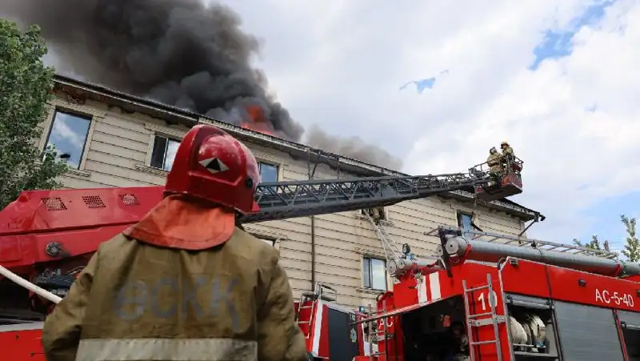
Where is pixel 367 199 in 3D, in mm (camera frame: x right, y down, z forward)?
(1107, 447, 10242)

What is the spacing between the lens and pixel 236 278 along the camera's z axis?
1703 millimetres

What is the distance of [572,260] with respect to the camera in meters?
7.55

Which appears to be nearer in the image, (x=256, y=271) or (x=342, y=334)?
(x=256, y=271)

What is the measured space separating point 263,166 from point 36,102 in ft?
21.8

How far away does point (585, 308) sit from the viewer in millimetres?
6535

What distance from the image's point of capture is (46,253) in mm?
4594

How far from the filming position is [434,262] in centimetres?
755

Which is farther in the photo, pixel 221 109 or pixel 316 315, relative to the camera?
pixel 221 109

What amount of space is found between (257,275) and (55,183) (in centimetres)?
965

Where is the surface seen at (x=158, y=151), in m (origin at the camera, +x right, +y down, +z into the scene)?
(-4.71, -0.84, 12.81)

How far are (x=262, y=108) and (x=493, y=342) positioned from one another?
16.6 meters

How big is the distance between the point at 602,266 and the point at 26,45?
12636 mm

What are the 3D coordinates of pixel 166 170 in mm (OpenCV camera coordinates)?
(-4404, -299, 12656)

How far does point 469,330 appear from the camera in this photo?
572 cm

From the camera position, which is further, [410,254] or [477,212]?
[477,212]

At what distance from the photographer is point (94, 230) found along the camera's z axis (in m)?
4.98

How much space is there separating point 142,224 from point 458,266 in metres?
5.39

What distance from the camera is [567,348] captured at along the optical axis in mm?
5996

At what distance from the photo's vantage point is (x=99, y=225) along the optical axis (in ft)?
16.6

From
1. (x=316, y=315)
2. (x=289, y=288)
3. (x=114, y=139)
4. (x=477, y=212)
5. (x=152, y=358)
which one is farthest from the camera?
(x=477, y=212)

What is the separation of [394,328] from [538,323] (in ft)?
7.52

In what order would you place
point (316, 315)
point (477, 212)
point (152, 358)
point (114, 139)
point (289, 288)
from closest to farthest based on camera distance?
point (152, 358), point (289, 288), point (316, 315), point (114, 139), point (477, 212)
